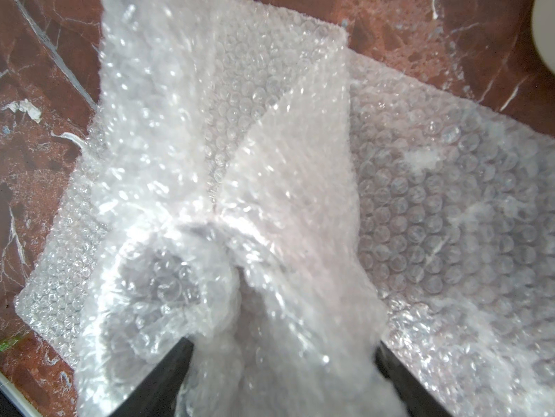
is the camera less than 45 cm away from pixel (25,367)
yes

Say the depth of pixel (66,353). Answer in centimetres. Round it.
21

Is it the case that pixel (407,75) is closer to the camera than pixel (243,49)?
yes

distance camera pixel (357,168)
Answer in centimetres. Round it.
15

